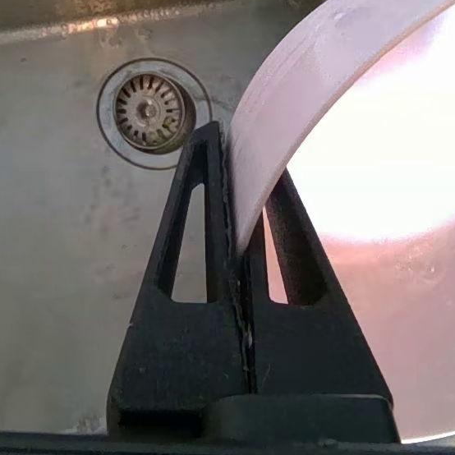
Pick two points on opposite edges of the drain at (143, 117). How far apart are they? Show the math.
True size ≈ 11.5 cm
Endpoints: (117, 152), (182, 67)
Apparent size = sqrt((182 - 117)^2 + (152 - 67)^2) = 107 px
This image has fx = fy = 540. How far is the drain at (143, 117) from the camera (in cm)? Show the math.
Distance = focal length * true size / apparent size = 540 * 11.5 / 107 = 58.0 cm
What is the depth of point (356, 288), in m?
0.180
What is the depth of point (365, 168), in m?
0.175
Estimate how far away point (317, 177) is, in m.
0.171
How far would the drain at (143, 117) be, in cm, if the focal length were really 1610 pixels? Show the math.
Distance = focal length * true size / apparent size = 1610 * 11.5 / 107 = 173.0 cm
